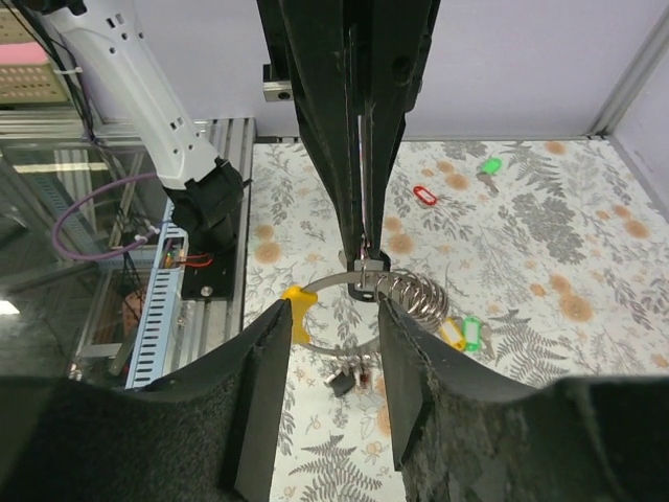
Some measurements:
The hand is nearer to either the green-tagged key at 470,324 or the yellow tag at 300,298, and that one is the yellow tag.
